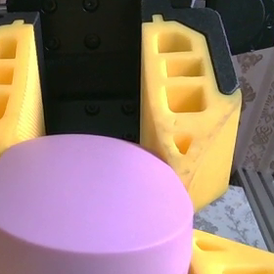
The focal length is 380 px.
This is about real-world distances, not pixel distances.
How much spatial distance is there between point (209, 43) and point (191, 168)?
46mm

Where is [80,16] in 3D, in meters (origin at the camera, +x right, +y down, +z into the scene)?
(-0.022, -0.047, 0.143)

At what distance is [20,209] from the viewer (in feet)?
0.21

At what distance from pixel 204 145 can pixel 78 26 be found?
0.08 meters

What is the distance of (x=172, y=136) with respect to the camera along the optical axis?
98mm

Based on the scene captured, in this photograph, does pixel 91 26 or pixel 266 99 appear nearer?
pixel 91 26

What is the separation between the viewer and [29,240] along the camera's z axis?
59 millimetres

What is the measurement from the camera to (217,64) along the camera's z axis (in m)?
0.11

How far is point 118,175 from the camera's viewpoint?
0.253 feet

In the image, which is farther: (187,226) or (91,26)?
(91,26)

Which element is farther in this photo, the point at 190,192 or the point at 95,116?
the point at 95,116

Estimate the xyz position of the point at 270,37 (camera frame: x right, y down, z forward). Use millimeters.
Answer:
(84, -64, 253)

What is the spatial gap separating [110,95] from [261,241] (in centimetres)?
55.1

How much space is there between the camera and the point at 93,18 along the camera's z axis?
0.472ft

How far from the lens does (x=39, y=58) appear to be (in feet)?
0.44

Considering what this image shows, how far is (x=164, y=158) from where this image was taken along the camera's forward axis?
0.314 ft

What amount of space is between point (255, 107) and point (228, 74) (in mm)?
675
